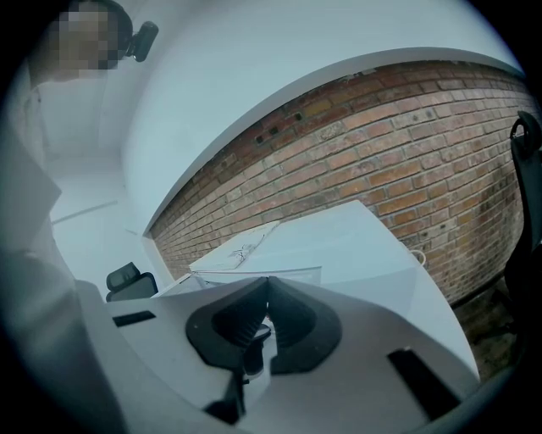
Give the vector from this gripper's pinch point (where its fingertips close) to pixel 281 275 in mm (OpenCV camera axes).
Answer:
(20, 30, 63)

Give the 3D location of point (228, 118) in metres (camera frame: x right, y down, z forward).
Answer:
(-0.173, -0.387, 0.424)

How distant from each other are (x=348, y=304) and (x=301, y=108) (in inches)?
24.33

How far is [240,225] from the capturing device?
730 mm

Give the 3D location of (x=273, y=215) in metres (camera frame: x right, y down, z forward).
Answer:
(0.006, 0.000, 0.623)

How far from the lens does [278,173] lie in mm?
554

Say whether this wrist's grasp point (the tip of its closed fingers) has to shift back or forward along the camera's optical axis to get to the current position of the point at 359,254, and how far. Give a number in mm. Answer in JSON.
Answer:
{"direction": "forward", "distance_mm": 21}

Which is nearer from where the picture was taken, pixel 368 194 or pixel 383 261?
pixel 383 261

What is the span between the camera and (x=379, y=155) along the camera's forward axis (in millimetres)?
372

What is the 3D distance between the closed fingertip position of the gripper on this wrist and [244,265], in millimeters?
133

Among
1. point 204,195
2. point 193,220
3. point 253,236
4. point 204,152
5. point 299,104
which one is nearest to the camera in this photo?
point 253,236

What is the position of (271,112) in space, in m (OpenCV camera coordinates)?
(-0.002, -0.457, 0.477)

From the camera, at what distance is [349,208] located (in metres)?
0.291

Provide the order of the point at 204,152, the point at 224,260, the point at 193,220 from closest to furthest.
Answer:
1. the point at 224,260
2. the point at 204,152
3. the point at 193,220

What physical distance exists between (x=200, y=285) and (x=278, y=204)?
1.457ft

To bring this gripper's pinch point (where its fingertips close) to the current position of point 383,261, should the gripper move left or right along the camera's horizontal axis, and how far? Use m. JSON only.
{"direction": "right", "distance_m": 0.117}

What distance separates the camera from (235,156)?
61.5 centimetres

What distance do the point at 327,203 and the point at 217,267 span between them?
1.507 ft

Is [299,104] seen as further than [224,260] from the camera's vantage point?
Yes

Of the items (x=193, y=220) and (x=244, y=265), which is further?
(x=193, y=220)

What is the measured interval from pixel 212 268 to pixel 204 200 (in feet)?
2.224

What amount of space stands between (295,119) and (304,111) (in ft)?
0.171

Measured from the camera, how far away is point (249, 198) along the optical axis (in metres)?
0.652

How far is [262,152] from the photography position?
0.552m

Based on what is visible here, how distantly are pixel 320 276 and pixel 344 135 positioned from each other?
0.516 m

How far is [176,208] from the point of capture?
1.019 metres

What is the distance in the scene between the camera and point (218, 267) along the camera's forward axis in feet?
0.816
